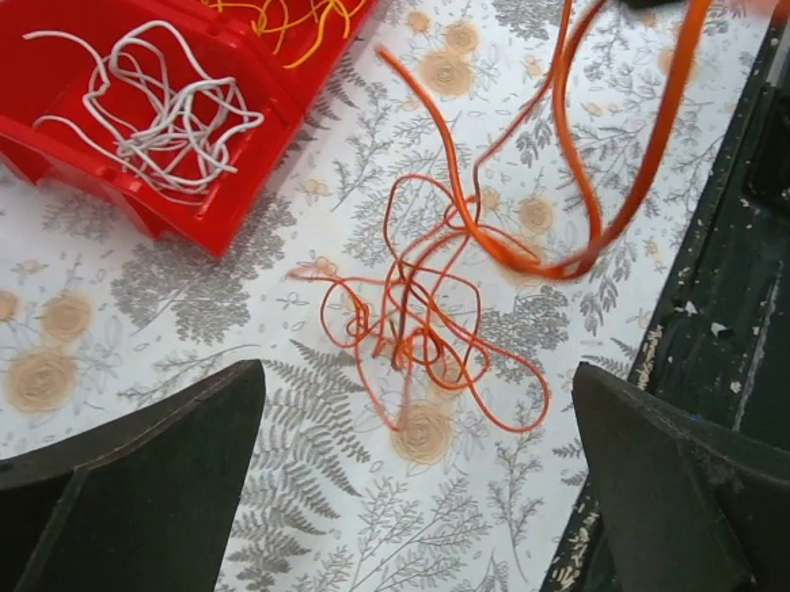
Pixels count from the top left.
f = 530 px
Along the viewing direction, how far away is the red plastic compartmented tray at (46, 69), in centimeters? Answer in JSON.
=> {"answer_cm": 35}
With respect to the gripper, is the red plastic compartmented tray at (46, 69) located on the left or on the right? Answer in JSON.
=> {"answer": "left"}
